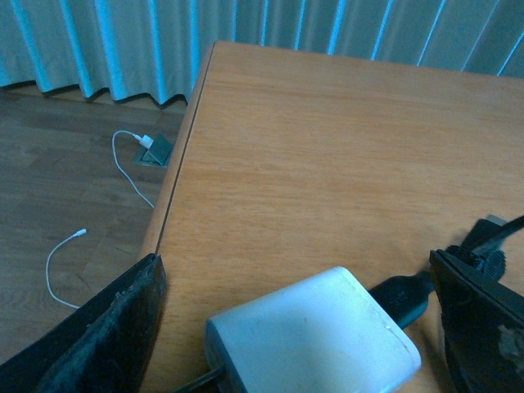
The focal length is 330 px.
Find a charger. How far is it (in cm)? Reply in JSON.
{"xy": [311, 339], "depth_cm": 8.9}
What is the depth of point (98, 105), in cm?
127.2
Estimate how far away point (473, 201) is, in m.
0.191
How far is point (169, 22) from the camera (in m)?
1.120
